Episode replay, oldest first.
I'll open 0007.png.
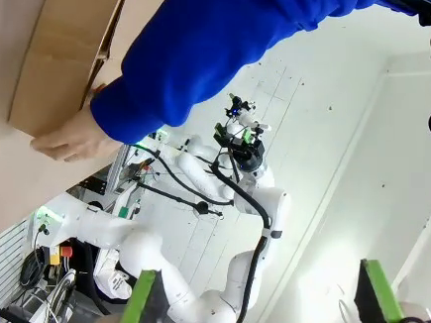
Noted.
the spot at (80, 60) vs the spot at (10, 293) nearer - the spot at (80, 60)
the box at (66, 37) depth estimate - 389 mm
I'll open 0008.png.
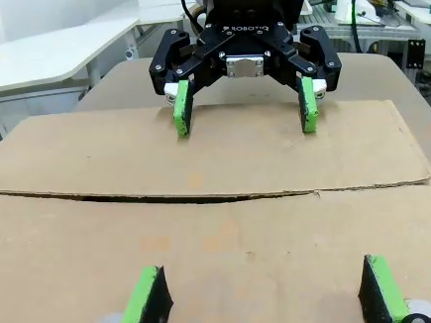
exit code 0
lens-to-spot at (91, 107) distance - 571 mm
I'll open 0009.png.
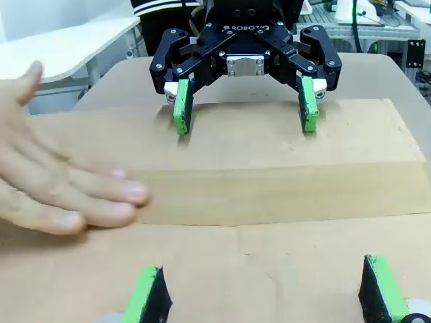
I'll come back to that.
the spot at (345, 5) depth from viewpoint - 1184 mm
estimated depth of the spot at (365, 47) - 1185 mm
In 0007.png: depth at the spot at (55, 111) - 412 mm
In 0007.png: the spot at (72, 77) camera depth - 400 mm
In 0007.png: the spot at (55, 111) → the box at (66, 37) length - 91 mm
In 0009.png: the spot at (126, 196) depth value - 233 mm
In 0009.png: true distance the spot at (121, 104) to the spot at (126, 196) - 367 mm
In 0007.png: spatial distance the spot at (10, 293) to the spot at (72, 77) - 809 mm
